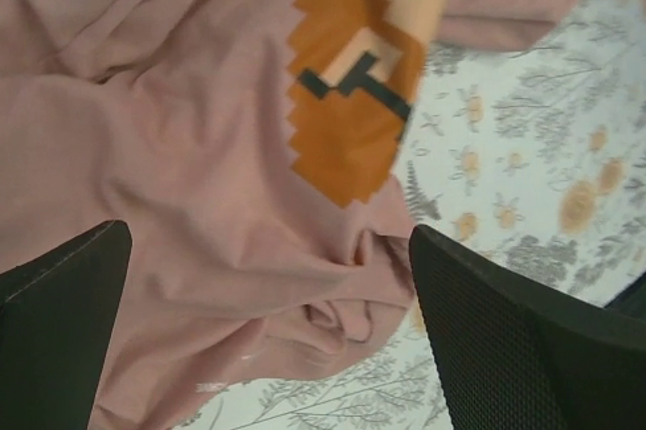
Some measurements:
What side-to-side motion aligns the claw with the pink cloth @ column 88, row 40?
About 0.065 meters left, I think.

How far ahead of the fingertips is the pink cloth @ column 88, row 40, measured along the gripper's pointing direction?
Around 0.075 meters to go.

